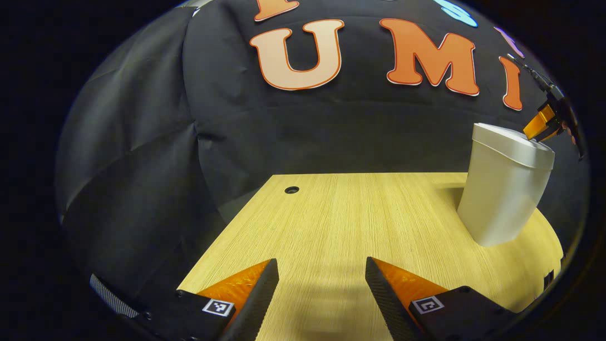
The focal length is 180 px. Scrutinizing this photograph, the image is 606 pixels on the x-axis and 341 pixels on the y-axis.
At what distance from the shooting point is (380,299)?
0.079m

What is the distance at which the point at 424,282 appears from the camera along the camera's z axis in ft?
0.235

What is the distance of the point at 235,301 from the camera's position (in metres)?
0.068

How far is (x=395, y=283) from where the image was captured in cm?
7.9

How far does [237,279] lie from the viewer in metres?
0.095

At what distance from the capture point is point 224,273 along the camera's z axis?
0.254 meters

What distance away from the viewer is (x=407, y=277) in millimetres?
83
